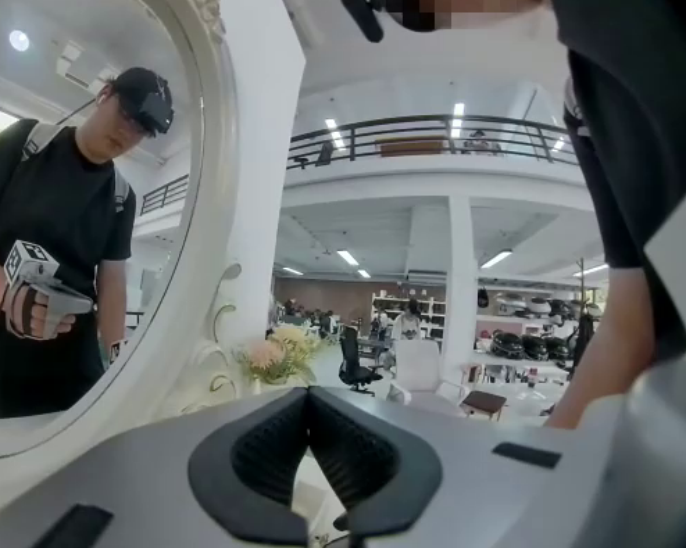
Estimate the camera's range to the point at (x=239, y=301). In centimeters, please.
roughly 32.8 cm

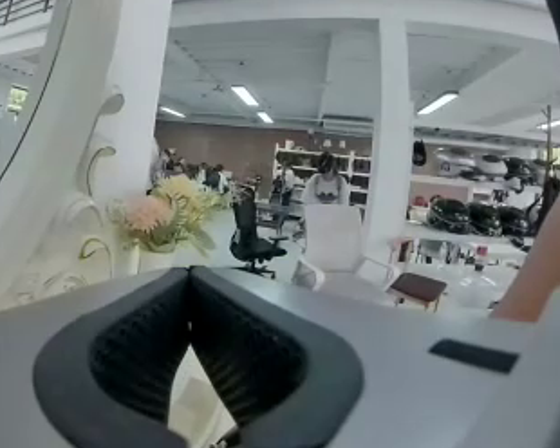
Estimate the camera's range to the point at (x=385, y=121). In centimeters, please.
roughly 199.7 cm

